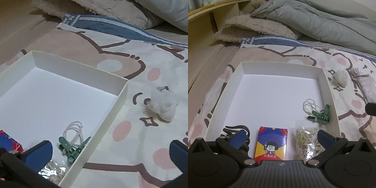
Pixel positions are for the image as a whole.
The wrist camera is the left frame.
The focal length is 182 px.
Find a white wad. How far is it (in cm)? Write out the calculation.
Location: (162, 103)
Edge pixels: (151, 92), (175, 111)
Apparent size = √((175 - 151)² + (111 - 92)²) = 31 px
Actual size ≈ 5.7 cm
Distance from the camera = focal length × actual size / apparent size = 182 × 5.7 / 31 = 33.5 cm
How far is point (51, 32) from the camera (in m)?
0.554
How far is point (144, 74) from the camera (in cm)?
42.2
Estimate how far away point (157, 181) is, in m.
0.242
